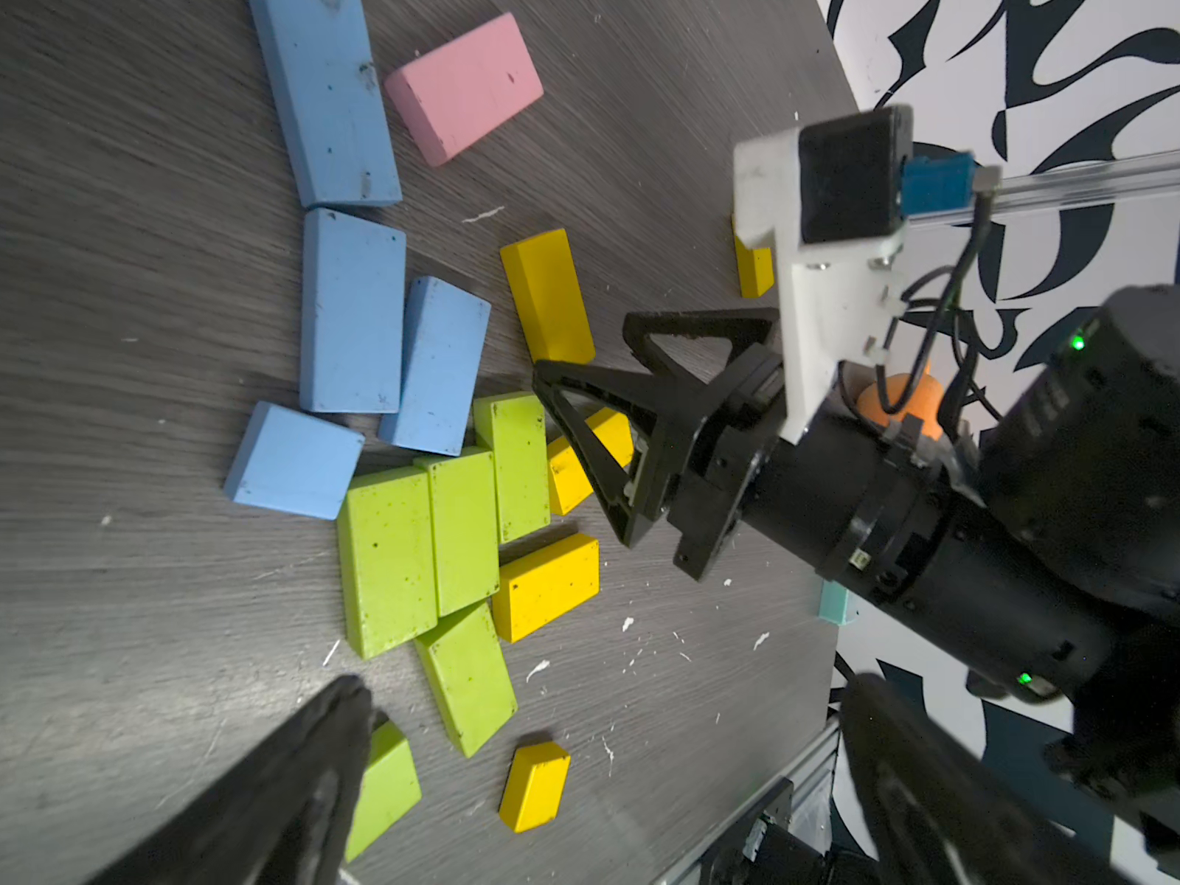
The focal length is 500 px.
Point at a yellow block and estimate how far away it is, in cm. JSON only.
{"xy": [537, 259], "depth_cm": 22.1}
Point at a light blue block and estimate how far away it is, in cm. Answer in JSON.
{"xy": [296, 459], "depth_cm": 15.6}
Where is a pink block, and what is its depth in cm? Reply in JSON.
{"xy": [473, 81], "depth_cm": 18.9}
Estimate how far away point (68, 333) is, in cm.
12.7
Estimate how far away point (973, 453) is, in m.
0.16
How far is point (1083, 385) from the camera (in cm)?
11.4
